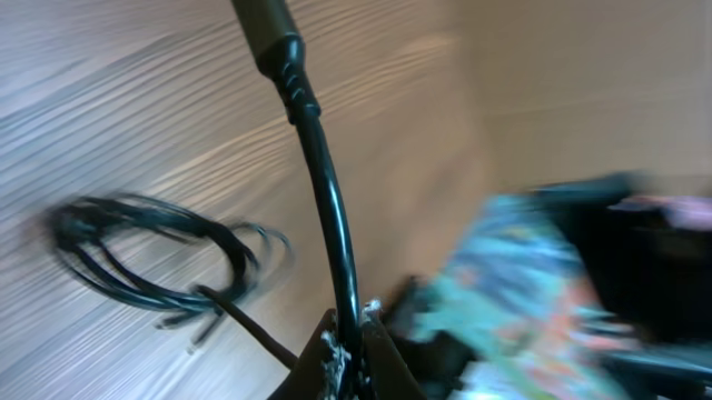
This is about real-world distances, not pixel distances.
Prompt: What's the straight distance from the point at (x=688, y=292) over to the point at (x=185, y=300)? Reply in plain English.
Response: The distance is about 411 millimeters.

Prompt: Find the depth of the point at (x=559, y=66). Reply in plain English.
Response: It's roughly 718 millimeters from the lens.

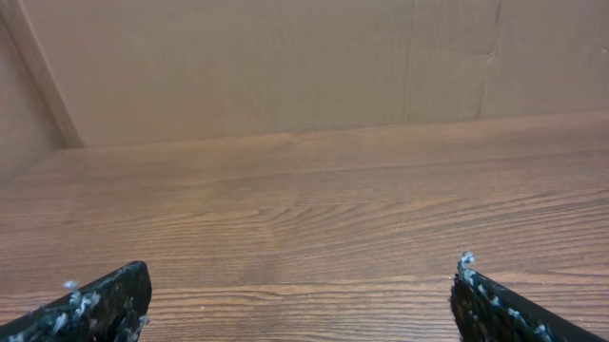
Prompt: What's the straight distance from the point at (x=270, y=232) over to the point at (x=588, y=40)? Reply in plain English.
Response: The distance is about 635 millimeters.

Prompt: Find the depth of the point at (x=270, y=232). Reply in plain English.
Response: It's roughly 372 millimeters from the lens.

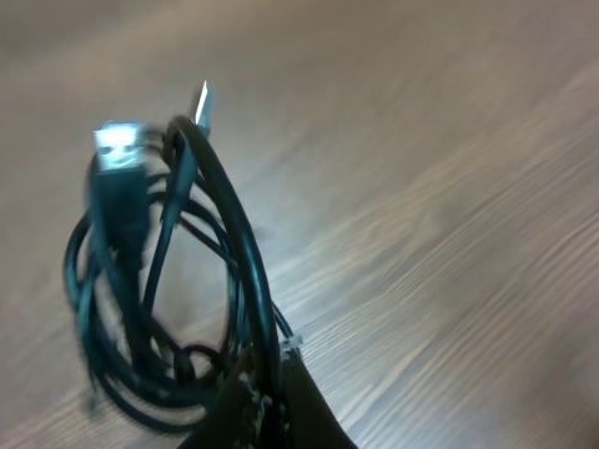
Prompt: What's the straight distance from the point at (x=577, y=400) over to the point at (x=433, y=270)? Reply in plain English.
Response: The distance is about 221 millimeters.

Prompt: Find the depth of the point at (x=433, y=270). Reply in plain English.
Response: It's roughly 490 millimeters from the lens.

